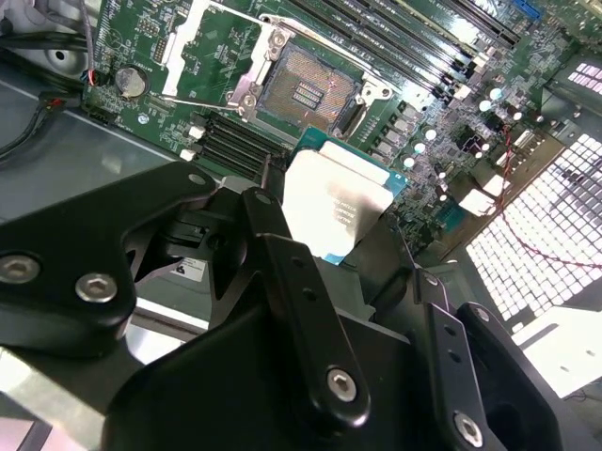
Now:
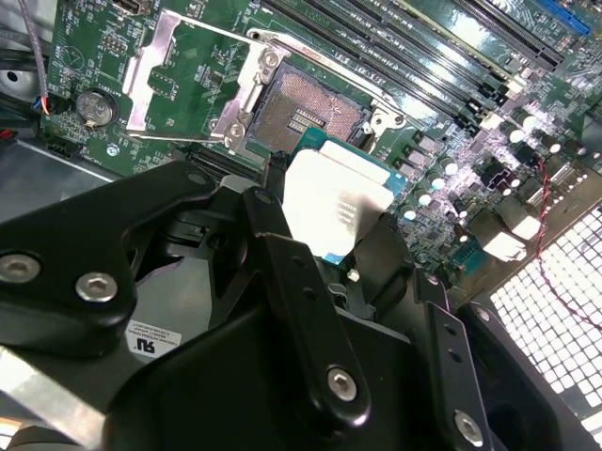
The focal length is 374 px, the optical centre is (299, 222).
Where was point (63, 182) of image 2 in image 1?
[101, 148]
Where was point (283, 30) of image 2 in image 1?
[289, 15]
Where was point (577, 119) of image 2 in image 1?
[536, 92]
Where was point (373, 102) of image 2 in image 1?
[364, 77]
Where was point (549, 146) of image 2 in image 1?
[513, 114]
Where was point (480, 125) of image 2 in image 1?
[453, 96]
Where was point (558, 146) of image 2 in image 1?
[520, 114]
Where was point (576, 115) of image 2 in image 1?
[535, 88]
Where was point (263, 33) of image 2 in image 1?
[272, 17]
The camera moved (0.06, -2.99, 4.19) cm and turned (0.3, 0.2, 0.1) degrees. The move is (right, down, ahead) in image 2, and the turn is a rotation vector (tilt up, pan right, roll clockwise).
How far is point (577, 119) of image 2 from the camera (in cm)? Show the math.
In image 1: (536, 92)
Lens distortion: small
With the camera's turn undone = (536, 92) rotated by (-0.3, -0.2, -0.1) degrees = (534, 94)
Disparity in x = 534 - 577 = -43 px
Pixels from centre = 534 - 299 = 235 px
Depth = (focal length × move right - pixels from centre × move ahead) / disparity = (374 × 0.06 - 235 × 4.19) / (-43) = (22.44 - 984.65) / (-43) = -962.21 / (-43) = 22.4 cm
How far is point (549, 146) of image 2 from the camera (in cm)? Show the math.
In image 1: (513, 114)
Lens distortion: small
With the camera's turn undone = (513, 114) rotated by (-0.3, -0.2, -0.1) degrees = (511, 116)
Disparity in x = 511 - 549 = -38 px
Pixels from centre = 511 - 299 = 212 px
Depth = (focal length × move right - pixels from centre × move ahead) / disparity = (374 × 0.06 - 212 × 4.19) / (-38) = (22.44 - 888.28) / (-38) = -865.84 / (-38) = 22.8 cm
